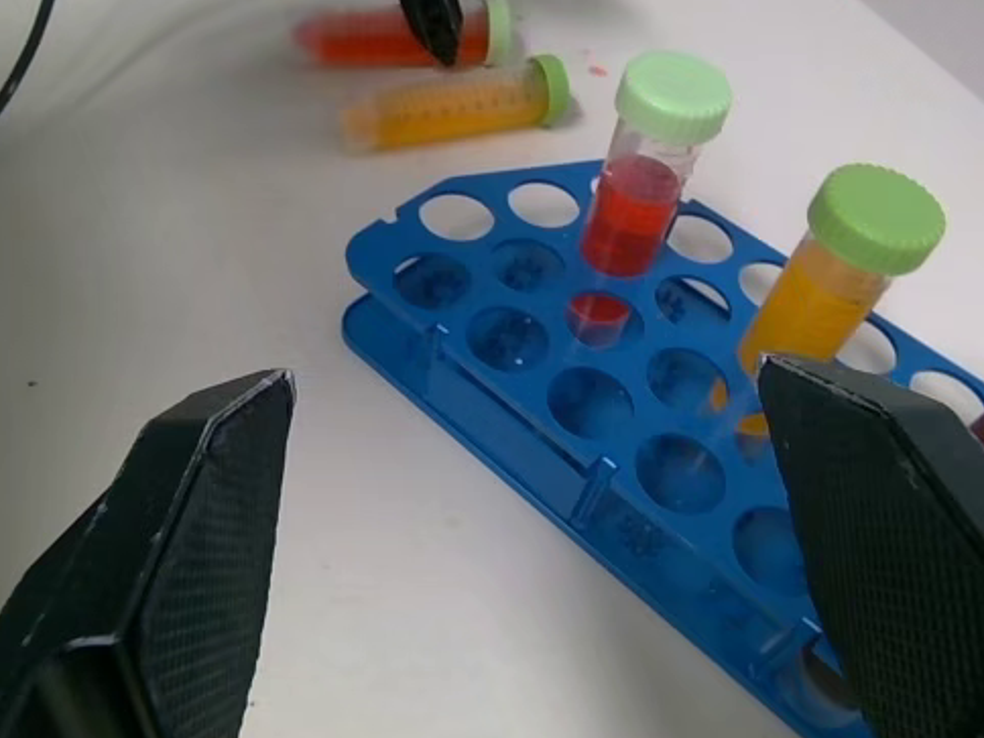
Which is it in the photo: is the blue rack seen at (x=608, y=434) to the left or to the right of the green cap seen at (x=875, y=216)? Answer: left
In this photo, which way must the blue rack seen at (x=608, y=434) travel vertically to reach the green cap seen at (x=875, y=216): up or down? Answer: up
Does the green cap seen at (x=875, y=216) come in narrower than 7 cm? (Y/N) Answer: Y
